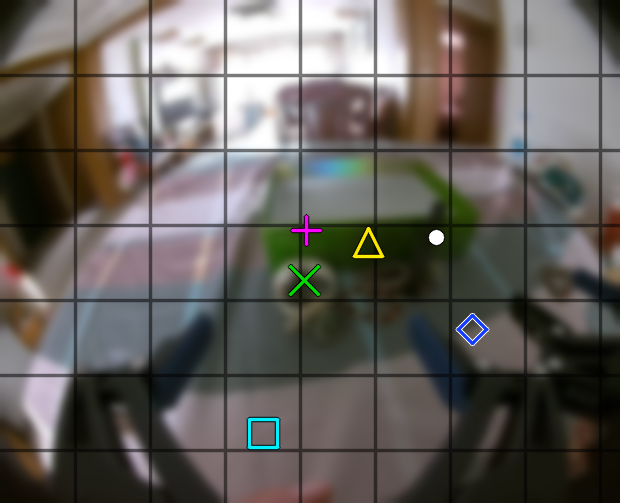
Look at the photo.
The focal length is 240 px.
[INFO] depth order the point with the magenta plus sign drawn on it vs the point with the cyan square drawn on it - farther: the point with the magenta plus sign drawn on it
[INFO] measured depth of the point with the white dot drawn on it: 22.4 cm
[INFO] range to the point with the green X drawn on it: 25.4 cm
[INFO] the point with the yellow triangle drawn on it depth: 26.1 cm
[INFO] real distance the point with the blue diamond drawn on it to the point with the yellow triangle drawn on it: 15.8 cm
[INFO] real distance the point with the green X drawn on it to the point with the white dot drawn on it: 14.8 cm
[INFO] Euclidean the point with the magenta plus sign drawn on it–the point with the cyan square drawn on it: 19.8 cm
